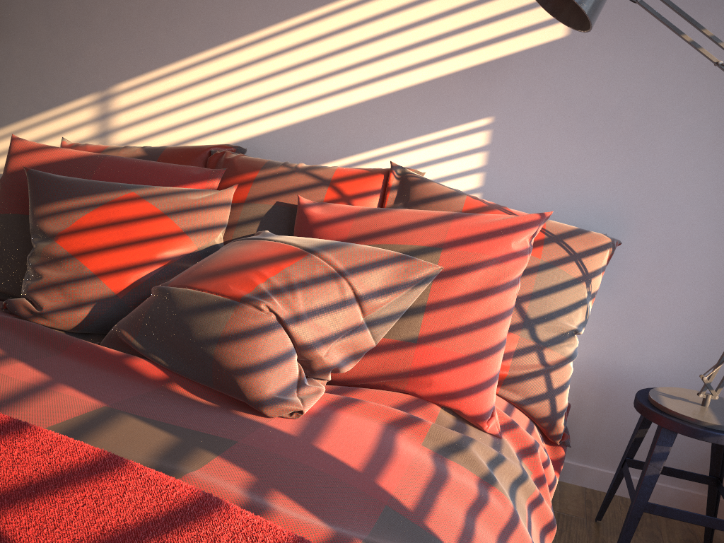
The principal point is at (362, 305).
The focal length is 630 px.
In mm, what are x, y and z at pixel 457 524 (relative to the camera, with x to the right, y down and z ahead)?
(164, 376, 1073)

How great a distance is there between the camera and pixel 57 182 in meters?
1.82

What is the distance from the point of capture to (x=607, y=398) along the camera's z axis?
216 centimetres

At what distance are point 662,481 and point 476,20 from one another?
66.2 inches

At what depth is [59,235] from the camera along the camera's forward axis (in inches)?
67.1

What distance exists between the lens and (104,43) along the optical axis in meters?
2.52

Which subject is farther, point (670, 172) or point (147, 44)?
point (147, 44)

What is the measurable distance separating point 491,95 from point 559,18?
0.50 m

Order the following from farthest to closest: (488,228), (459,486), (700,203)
1. (700,203)
2. (488,228)
3. (459,486)

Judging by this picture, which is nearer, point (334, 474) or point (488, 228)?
point (334, 474)

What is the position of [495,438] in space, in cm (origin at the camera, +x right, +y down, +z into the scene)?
(31, 31, 148)

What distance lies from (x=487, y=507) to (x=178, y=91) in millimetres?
2009

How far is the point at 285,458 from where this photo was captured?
1.06 metres

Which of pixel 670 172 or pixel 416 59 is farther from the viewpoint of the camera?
pixel 416 59

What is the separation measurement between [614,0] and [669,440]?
133 centimetres

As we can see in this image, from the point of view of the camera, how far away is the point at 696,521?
1619mm

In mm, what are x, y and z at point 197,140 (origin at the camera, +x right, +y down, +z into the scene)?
(-648, -653, 2469)

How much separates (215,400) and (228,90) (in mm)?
1507

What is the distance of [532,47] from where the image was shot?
2.04 meters

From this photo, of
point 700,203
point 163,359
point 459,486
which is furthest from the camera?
point 700,203

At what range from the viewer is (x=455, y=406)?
1.44 metres

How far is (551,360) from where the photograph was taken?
1.72m

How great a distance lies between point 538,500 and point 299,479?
0.66 metres
